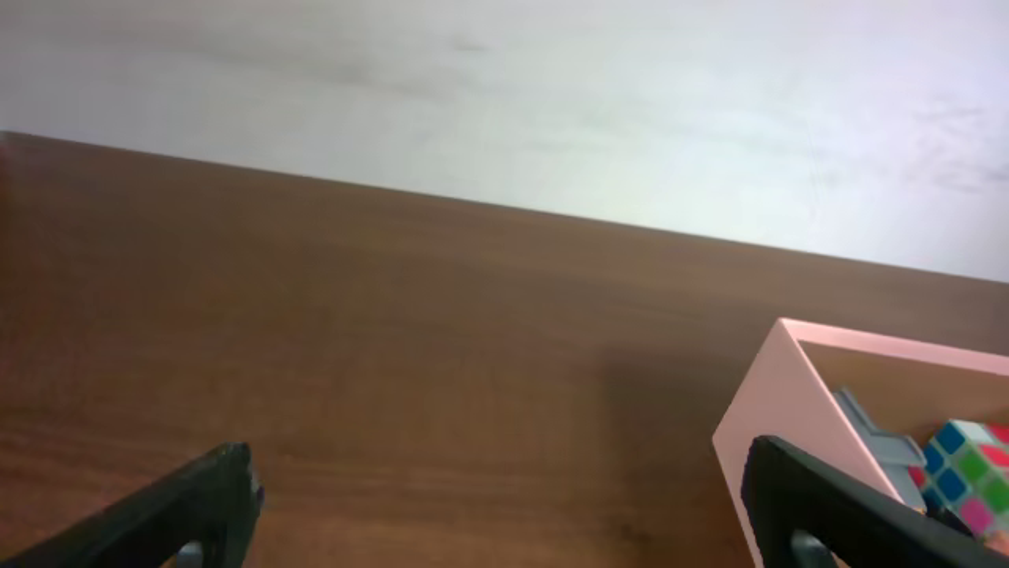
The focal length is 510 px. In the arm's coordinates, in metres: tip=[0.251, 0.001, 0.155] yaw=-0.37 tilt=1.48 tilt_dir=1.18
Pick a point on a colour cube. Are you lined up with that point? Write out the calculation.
Colour cube: pixel (962, 482)
Where the gripper would land if it went straight down: below the picture
Gap right in the picture ≈ 0.290 m
Gap up in the picture ≈ 0.129 m
Picture right, in the arm's axes = (cos(yaw), sin(yaw)) = (cos(-0.37), sin(-0.37)) = (0.932, -0.362)
Picture up, in the arm's axes = (-sin(yaw), cos(yaw)) = (0.362, 0.932)
Move = gap right * picture right + gap up * picture up = 0.290 * (0.932, -0.362) + 0.129 * (0.362, 0.932) = (0.317, 0.015) m
Goal = tip + move = (0.251, 0.001) + (0.317, 0.015) = (0.568, 0.016) m
Distance to move = sqrt(0.317^2 + 0.015^2) = 0.317 m
Lined up (within 0.02 m)? 0.317 >= 0.02, so no
